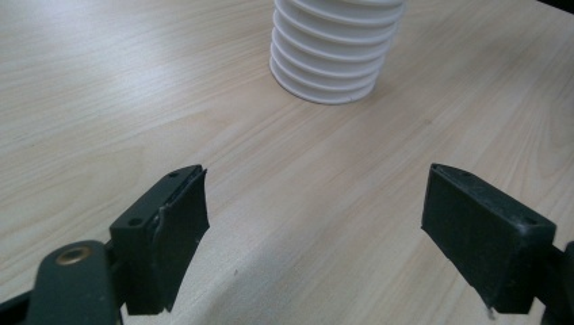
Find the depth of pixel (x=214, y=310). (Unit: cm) 12.5
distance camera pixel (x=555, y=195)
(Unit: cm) 19.0
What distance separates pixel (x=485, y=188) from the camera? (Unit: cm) 7.6
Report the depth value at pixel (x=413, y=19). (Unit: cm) 33.0
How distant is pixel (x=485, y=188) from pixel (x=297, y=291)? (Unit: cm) 9.1
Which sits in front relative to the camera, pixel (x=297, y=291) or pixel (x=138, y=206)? pixel (x=138, y=206)
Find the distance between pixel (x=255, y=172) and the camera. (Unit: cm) 17.1
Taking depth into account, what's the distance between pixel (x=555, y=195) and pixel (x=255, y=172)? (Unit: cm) 19.5
